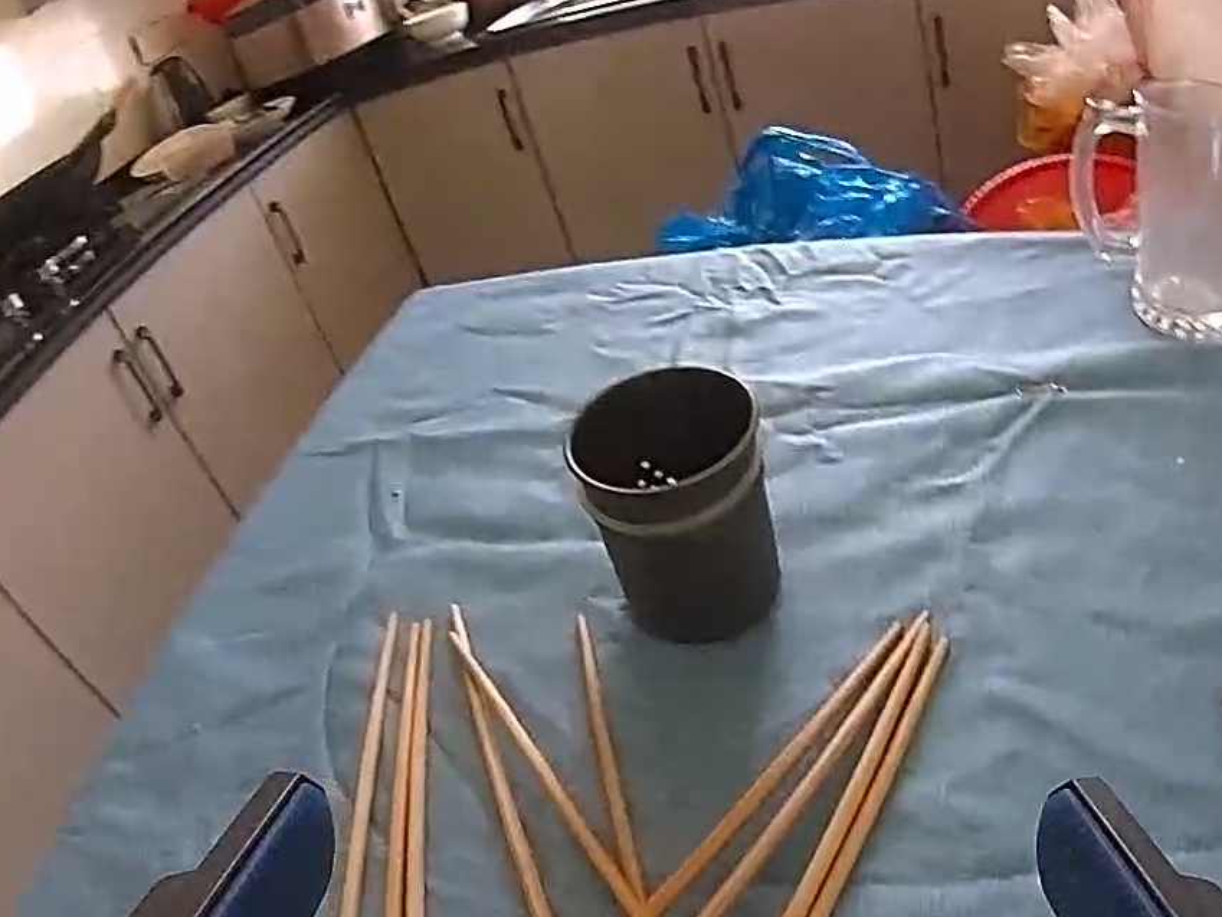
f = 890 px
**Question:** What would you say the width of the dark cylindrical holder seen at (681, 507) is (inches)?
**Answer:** Side to side, the width of the dark cylindrical holder seen at (681, 507) is about 2.9 inches.

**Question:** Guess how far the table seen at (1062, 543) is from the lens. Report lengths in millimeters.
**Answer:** The distance between the lens and the table seen at (1062, 543) is 397 millimeters.

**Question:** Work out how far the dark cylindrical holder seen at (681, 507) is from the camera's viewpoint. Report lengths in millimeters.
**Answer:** From where the picture was taken, the dark cylindrical holder seen at (681, 507) is about 344 millimeters away.

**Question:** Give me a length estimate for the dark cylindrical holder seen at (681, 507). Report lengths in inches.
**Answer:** At its longest, the dark cylindrical holder seen at (681, 507) measures roughly 4.9 inches.

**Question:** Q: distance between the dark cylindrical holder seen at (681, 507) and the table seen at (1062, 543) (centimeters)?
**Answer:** Measured in 3D, the distance from the dark cylindrical holder seen at (681, 507) to the table seen at (1062, 543) is 19.1 centimeters.

